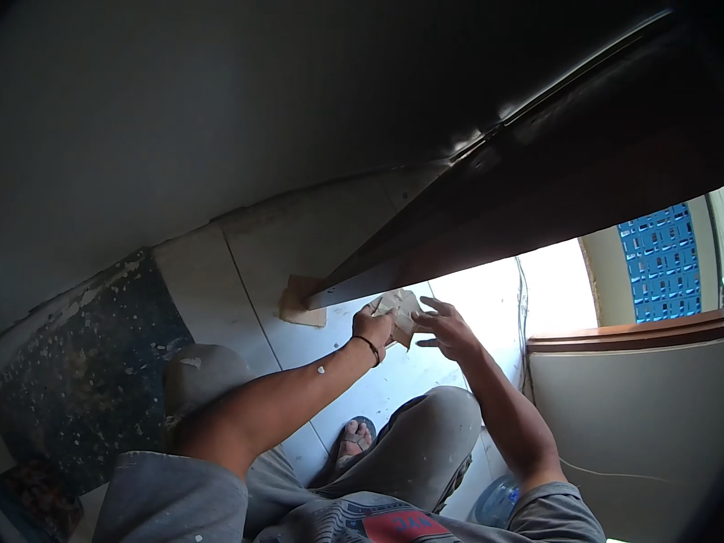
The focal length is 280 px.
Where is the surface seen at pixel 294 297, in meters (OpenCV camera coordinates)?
(-0.167, 0.065, 0.676)

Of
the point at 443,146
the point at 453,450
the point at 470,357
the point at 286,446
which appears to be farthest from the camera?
the point at 443,146

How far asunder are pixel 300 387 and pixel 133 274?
556 mm

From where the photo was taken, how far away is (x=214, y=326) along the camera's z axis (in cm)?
59.1

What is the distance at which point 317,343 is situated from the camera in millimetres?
679

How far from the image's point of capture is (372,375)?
2.395 ft

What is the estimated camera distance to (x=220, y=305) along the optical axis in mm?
607

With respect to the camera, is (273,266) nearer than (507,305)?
Yes

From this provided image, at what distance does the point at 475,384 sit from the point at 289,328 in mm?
448

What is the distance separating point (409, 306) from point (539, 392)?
3.010ft

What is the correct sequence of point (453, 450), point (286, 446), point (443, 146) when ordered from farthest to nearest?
1. point (443, 146)
2. point (286, 446)
3. point (453, 450)

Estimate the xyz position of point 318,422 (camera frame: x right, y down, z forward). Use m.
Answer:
(-0.107, 0.395, 0.646)

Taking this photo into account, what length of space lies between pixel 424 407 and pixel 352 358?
13.5 centimetres

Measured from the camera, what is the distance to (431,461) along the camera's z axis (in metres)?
0.33

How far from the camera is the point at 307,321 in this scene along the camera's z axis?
675 millimetres

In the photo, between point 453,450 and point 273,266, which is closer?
point 453,450

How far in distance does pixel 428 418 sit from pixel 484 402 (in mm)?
119

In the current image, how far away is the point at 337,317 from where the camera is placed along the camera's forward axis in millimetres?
712

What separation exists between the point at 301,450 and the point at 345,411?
0.531ft

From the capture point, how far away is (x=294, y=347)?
2.156ft

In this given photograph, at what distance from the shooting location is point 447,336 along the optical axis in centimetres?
45.6

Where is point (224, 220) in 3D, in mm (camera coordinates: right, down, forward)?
(-354, -135, 654)

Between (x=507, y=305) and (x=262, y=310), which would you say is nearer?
(x=262, y=310)
